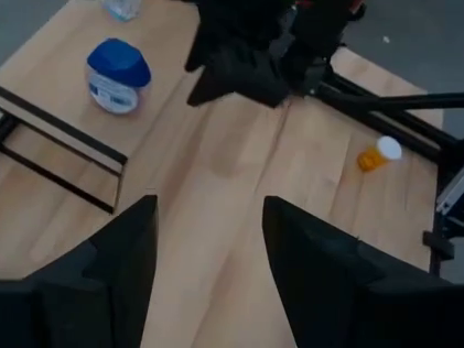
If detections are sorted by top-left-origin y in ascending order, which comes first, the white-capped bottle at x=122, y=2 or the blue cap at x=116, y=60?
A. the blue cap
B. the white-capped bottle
B
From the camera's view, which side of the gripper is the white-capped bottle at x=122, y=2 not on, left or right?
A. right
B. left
A
